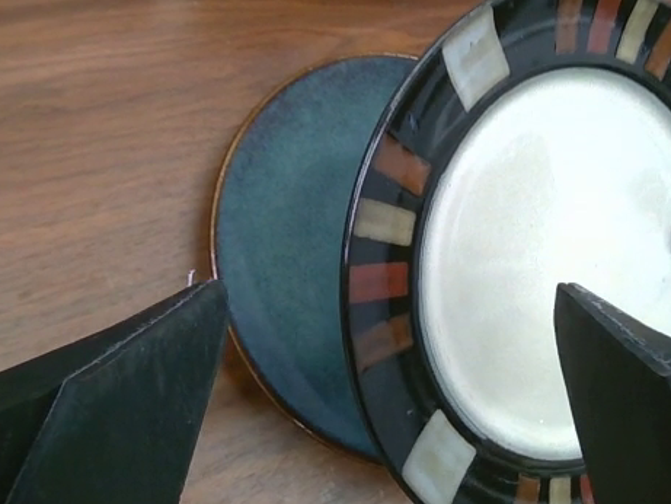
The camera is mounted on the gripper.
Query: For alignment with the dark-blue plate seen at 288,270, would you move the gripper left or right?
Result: Left
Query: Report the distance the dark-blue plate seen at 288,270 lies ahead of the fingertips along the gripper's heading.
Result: 70 mm
